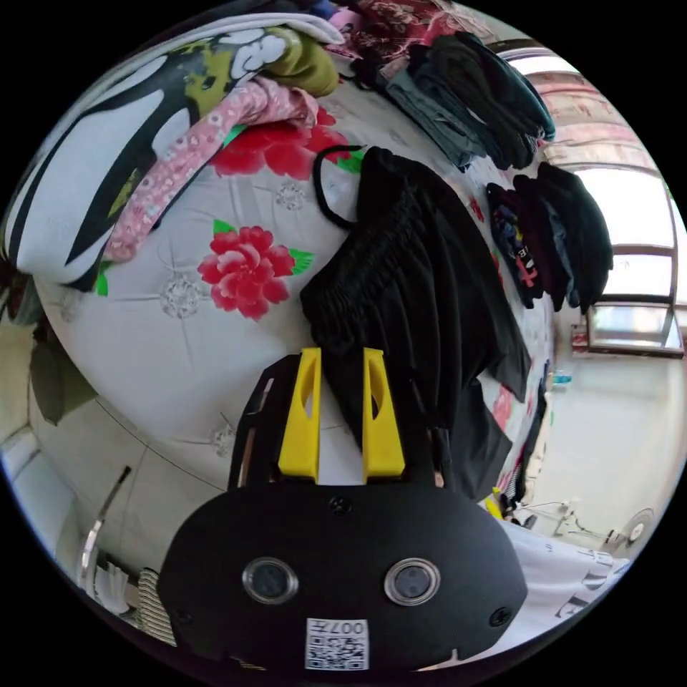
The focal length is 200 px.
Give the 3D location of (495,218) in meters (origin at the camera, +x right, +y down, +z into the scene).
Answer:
(0.456, -0.397, 0.436)

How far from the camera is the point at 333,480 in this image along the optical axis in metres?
0.20

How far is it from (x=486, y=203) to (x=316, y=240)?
664mm

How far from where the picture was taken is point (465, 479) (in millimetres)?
362

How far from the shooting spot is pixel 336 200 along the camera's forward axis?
0.650 ft

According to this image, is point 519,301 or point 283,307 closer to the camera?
point 283,307

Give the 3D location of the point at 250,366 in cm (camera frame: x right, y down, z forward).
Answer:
(-8.2, 1.5, 16.1)

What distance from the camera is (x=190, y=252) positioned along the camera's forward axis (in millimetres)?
131

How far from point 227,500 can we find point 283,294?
0.16m

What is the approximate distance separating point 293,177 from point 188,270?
0.491ft

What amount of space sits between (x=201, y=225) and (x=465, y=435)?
20.18 inches

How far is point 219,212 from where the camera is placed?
14.0cm

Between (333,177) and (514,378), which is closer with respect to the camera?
(333,177)

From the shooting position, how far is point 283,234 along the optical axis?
172mm

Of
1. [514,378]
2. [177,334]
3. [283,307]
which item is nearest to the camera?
[177,334]

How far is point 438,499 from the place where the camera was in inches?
1.79

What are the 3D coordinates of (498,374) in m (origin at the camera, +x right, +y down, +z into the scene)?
(0.375, 0.064, 0.412)

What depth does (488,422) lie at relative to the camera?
0.37 m

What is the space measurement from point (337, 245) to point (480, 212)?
521 mm

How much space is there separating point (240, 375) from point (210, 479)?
10.5 centimetres

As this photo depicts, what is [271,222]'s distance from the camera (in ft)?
0.54

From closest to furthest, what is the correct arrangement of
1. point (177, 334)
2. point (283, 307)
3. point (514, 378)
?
point (177, 334), point (283, 307), point (514, 378)

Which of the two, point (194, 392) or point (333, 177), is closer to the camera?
point (194, 392)
